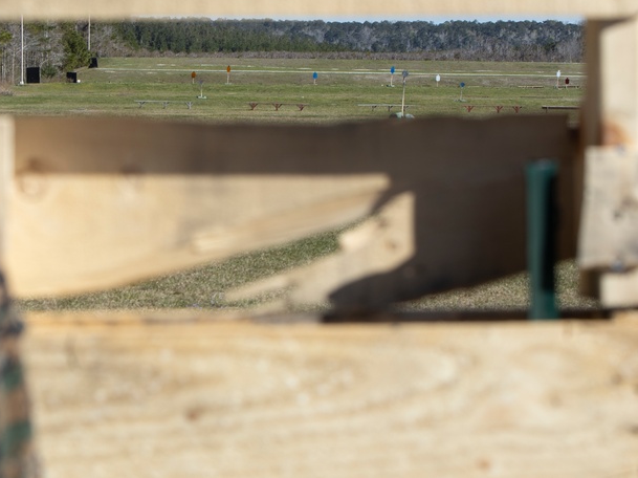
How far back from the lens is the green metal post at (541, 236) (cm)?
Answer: 231.2cm
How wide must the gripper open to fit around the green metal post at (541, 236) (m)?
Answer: 0.041m
